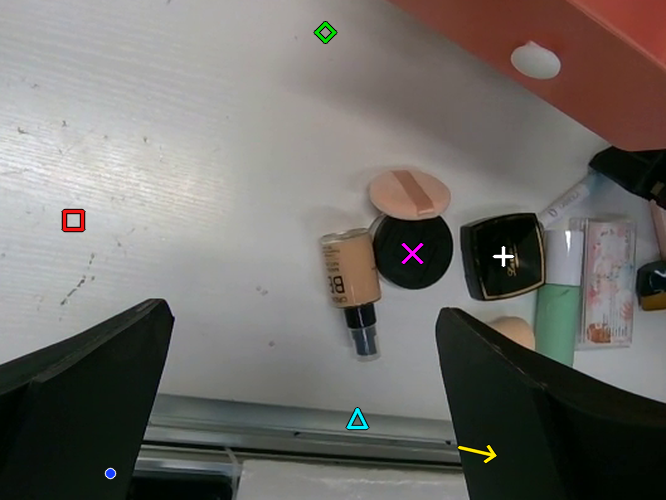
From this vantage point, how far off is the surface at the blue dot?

108 mm

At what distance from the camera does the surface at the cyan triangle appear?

389 mm

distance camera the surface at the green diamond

367 mm

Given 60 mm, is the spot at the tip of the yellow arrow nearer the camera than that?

No

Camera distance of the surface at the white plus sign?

398 mm

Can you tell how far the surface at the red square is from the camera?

323 mm

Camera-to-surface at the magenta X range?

364 mm

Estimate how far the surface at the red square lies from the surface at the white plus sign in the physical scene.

318 mm

